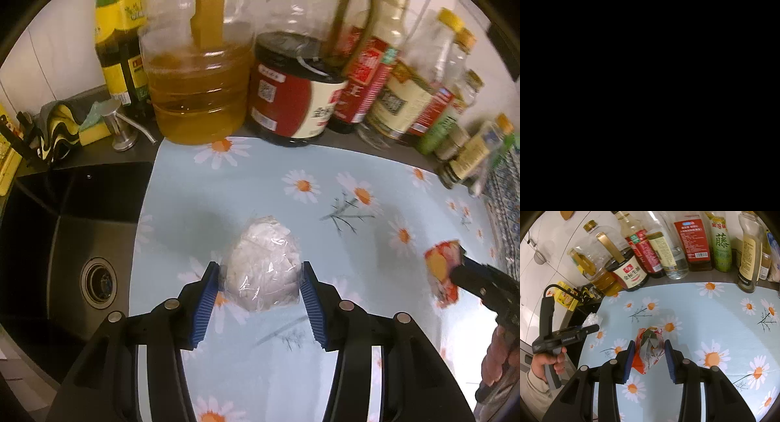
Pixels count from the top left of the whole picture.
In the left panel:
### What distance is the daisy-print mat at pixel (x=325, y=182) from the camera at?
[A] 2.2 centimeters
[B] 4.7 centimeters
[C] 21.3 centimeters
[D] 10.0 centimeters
[C]

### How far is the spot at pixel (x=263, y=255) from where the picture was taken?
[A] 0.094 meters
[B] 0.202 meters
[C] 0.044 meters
[A]

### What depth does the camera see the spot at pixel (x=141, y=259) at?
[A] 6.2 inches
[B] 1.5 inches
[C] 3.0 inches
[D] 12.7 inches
[A]

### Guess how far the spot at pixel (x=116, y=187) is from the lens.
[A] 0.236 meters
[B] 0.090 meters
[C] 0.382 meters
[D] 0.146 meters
[A]

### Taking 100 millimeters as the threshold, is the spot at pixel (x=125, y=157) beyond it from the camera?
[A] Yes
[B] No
[A]

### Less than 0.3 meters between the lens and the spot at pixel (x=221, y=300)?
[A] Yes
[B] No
[A]

